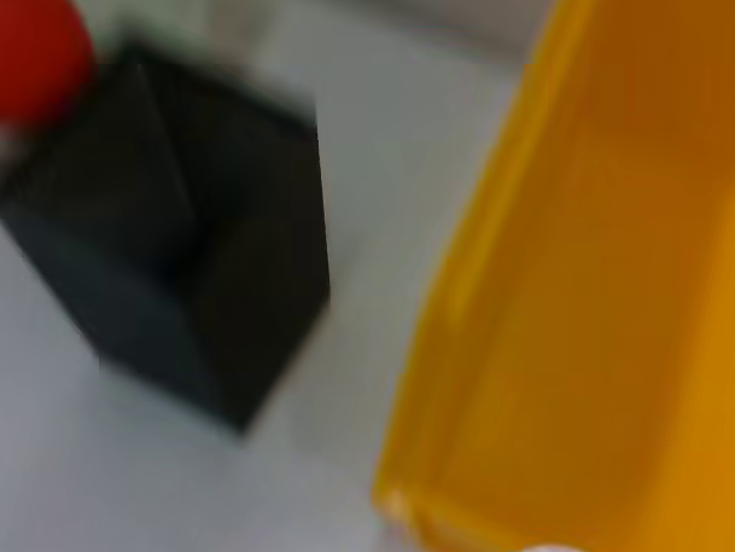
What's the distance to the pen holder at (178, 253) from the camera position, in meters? 0.311 m
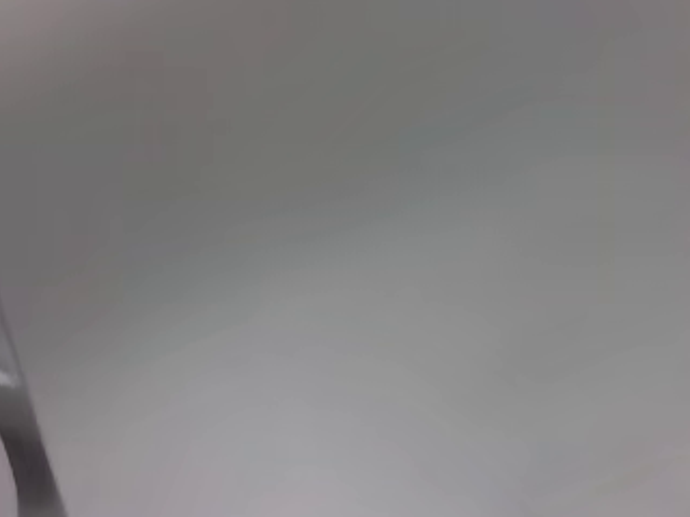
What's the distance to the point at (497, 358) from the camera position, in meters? 0.256 m
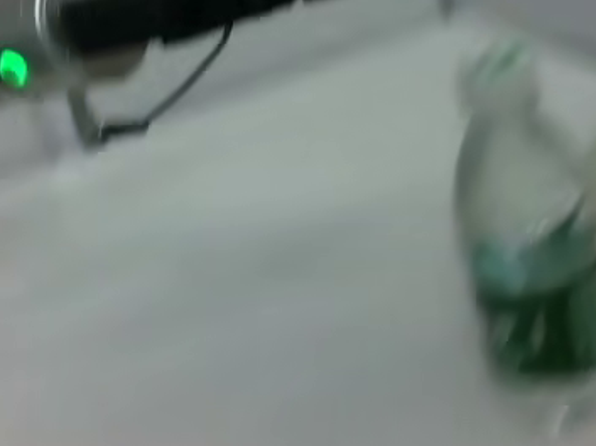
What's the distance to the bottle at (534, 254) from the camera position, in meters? 0.426 m
